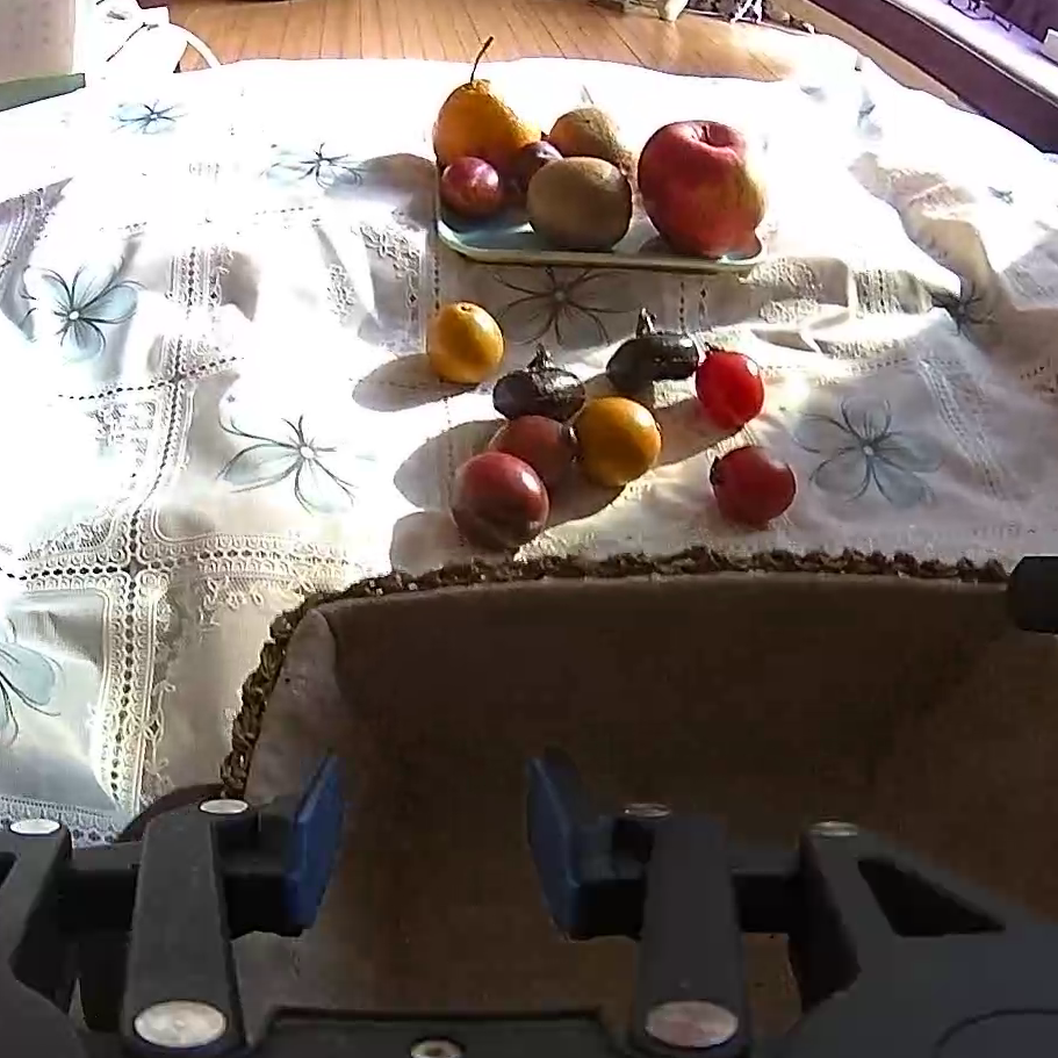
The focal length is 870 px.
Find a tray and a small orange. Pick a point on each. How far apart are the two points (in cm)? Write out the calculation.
Tray: at (503, 242), depth ≈ 46.7 cm
Small orange: at (619, 440), depth ≈ 36.5 cm
Difference across the image ≈ 13.6 cm
Depth difference = 46.7 - 36.5 = 10.2 cm
Distance = √(difference across the image² + depth difference²) = √(13.6² + 10.2²) = 17.0 cm
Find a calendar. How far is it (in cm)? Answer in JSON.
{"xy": [0, 16], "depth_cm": 72.9}
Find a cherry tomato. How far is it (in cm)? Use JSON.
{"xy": [729, 383], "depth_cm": 39.5}
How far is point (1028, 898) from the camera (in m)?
0.21
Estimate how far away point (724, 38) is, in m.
2.09
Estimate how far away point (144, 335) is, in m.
0.43
